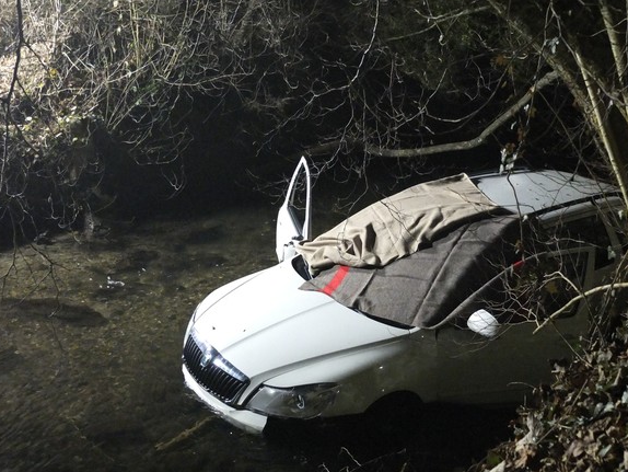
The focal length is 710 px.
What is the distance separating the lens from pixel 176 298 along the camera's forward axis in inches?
355

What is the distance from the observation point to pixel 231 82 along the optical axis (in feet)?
40.5

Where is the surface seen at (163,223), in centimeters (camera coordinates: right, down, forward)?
(-263, -21, 1228)

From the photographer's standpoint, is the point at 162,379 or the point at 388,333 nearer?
the point at 388,333

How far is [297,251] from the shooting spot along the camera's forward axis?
6629 mm

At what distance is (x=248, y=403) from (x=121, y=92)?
8.50 metres

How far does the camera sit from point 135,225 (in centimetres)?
1221

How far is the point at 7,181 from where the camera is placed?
14.3 ft

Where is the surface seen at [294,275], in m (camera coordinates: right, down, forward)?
(-0.17, 0.35, 6.33)

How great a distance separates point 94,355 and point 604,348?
5.07 meters

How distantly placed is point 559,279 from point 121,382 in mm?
4193

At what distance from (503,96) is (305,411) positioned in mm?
9700

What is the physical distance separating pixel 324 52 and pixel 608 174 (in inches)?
325

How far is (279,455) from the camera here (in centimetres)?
562

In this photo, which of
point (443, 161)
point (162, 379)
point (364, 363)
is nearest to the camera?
point (364, 363)

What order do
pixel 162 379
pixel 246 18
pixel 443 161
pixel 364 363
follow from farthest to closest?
pixel 443 161 > pixel 246 18 > pixel 162 379 > pixel 364 363

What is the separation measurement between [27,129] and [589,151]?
893cm

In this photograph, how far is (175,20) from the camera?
12.1 metres

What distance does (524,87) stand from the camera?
408 inches

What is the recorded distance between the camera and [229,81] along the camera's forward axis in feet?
41.8

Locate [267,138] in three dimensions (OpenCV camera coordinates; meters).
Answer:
(-0.94, -1.97, 14.20)

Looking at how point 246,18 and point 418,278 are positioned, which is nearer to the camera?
point 418,278

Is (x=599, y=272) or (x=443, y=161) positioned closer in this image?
(x=599, y=272)
